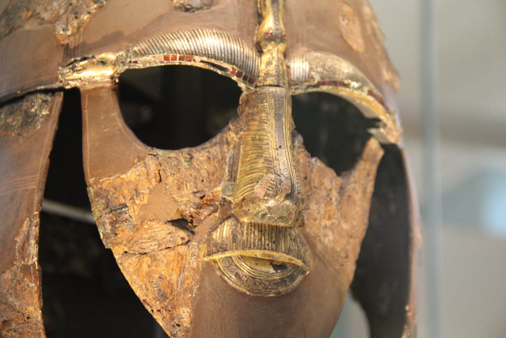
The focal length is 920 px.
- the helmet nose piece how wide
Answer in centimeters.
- 2.6 centimetres
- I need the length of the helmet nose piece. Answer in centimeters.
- 6.6 centimetres
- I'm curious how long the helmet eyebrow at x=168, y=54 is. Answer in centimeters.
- 9.6 centimetres
